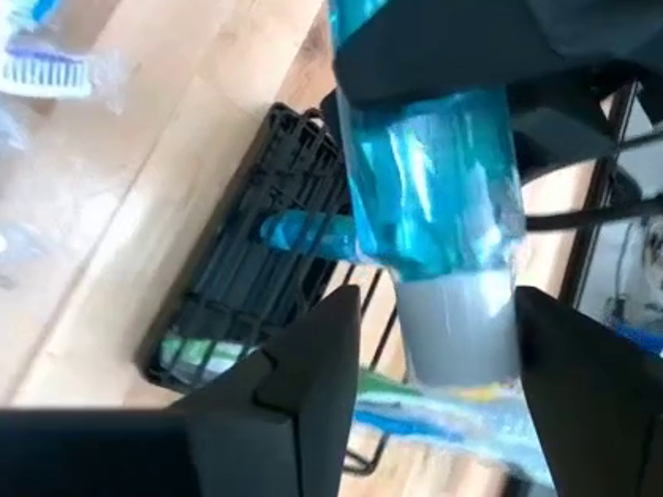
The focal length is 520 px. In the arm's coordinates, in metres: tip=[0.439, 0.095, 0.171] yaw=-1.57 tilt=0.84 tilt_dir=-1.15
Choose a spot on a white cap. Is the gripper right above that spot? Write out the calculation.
White cap: pixel (456, 306)
Spot straight below the gripper: (130, 242)
Gap right in the picture ≈ -0.009 m (measured in the arm's xy plane; from this camera angle, the point appears right of the landing spot)
Gap up in the picture ≈ 0.004 m
Picture right, in the arm's axes = (cos(yaw), sin(yaw)) = (cos(-1.57), sin(-1.57)) = (0.001, -1.000)
Picture up, in the arm's axes = (-sin(yaw), cos(yaw)) = (1.000, 0.001)
Move = gap right * picture right + gap up * picture up = -0.009 * (0.001, -1.000) + 0.004 * (1.000, 0.001) = (0.004, 0.009) m
Target = tip + move = (0.439, 0.095) + (0.004, 0.009) = (0.443, 0.104) m
Distance to move = sqrt(0.004^2 + 0.009^2) = 0.010 m
Lined up (within 0.02 m)? 0.010 < 0.02, so yes
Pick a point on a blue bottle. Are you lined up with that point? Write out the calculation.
Blue bottle: pixel (435, 187)
Spot straight below the gripper: (130, 242)
Gap right in the picture ≈ -0.010 m (measured in the arm's xy plane; from this camera angle, the point appears right of the landing spot)
Gap up in the picture ≈ 0.025 m
Picture right, in the arm's axes = (cos(yaw), sin(yaw)) = (cos(-1.57), sin(-1.57)) = (0.001, -1.000)
Picture up, in the arm's axes = (-sin(yaw), cos(yaw)) = (1.000, 0.001)
Move = gap right * picture right + gap up * picture up = -0.010 * (0.001, -1.000) + 0.025 * (1.000, 0.001) = (0.025, 0.010) m
Target = tip + move = (0.439, 0.095) + (0.025, 0.010) = (0.464, 0.105) m
Distance to move = sqrt(0.025^2 + 0.010^2) = 0.027 m
Lined up (within 0.02 m)? 0.027 >= 0.02, so no
